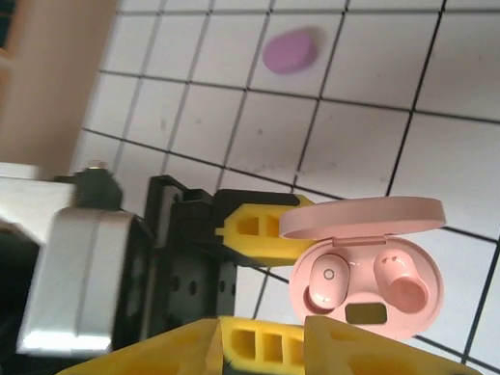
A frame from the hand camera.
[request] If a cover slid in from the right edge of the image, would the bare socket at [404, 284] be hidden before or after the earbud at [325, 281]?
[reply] Before.
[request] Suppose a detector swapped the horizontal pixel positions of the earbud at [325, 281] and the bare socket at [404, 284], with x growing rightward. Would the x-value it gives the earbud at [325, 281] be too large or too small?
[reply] Too large.
